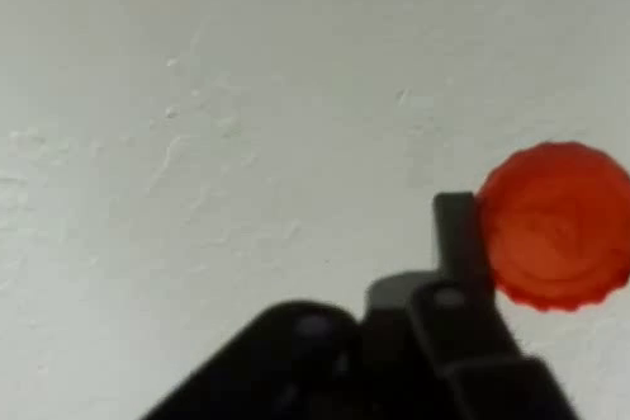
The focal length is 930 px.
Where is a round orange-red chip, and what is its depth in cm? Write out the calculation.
Pixel: (559, 198)
Edges: (544, 143), (583, 304)
Span in pixels = √((583 - 544)² + (304 - 143)²) = 166 px
Real span ≈ 2.8 cm
Distance from the camera = focal length × real span / span in pixels = 930 × 2.8 / 166 = 15.7 cm
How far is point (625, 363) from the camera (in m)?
0.360
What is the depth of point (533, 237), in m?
0.159
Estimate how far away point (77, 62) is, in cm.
32.2
